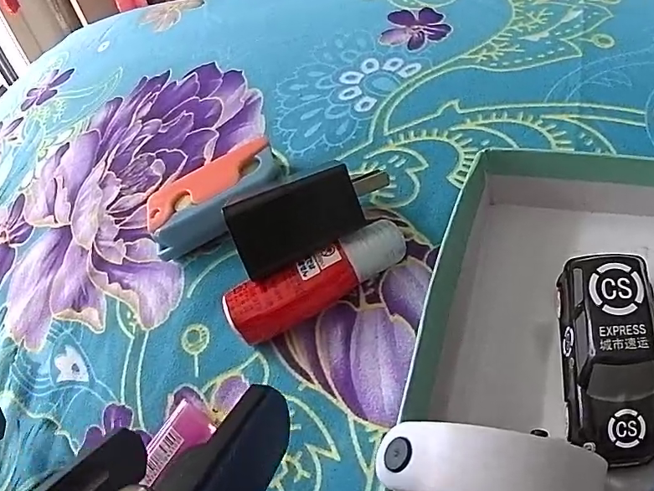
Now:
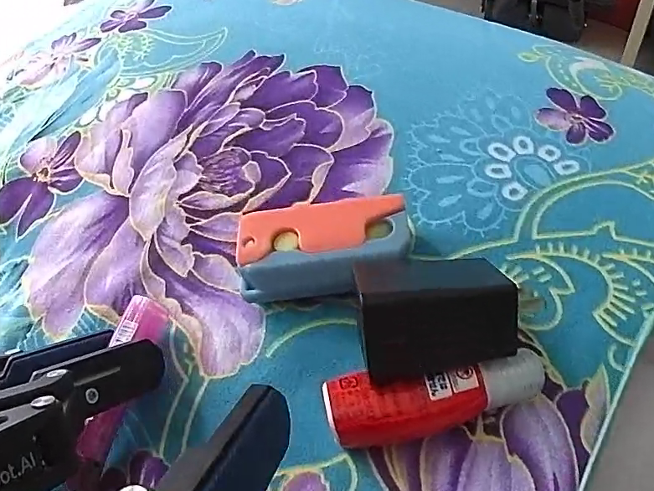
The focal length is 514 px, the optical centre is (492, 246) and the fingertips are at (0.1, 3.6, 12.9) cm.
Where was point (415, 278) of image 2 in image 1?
[269, 188]
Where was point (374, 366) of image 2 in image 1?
[252, 268]
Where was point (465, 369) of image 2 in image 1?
[327, 248]
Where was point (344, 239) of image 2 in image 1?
[224, 184]
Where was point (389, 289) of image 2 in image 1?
[244, 201]
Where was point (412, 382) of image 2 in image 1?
[287, 272]
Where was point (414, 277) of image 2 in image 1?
[267, 187]
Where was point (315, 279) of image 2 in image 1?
[208, 222]
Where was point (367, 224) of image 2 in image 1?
[240, 167]
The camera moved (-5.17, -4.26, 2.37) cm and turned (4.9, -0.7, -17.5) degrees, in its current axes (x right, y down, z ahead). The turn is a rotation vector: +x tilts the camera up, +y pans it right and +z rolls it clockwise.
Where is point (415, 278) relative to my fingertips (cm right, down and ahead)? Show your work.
Match in image 1: (269, 188)
Lens distortion: too large to triangulate
Depth by eye ≈ 16.6 cm
Right of the camera = (x − centre x) × depth / focal length = (415 − 492) × 16.6 / 514 = -2.5 cm
Down from the camera = (y − centre y) × depth / focal length = (278 − 246) × 16.6 / 514 = 1.0 cm
From the fingertips = (right, down, depth) − fingertips = (-2.5, 1.0, 16.6) − (0.1, 3.6, 12.9) = (-2.6, -2.6, 3.7) cm
Would closing now pinch that exact spot? no
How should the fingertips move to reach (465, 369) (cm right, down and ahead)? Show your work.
Match in image 1: (327, 248)
Lens distortion: small
Corrected for the turn = (327, 248) rotated by (-4.9, 0.7, 17.5) degrees = (334, 243)
Shift in x = 334 − 465 = -131 px
Pixels from centre = 334 − 492 = -158 px
Depth = (focal length × move right − pixels from centre × move ahead) / shift = (514 × (-5.17) − (-158) × 2.37) / (-131) = (-2657.38 − (-374.46)) / (-131) = -2282.92 / (-131) = 17.4 cm
Right of the camera = (x − centre x) × depth / focal length = (465 − 492) × 17.4 / 514 = -0.9 cm
Down from the camera = (y − centre y) × depth / focal length = (369 − 246) × 17.4 / 514 = 4.2 cm
From the fingertips = (right, down, depth) − fingertips = (-0.9, 4.2, 17.4) − (0.1, 3.6, 12.9) = (-1.0, 0.6, 4.5) cm
Would closing now pinch that exact spot? no
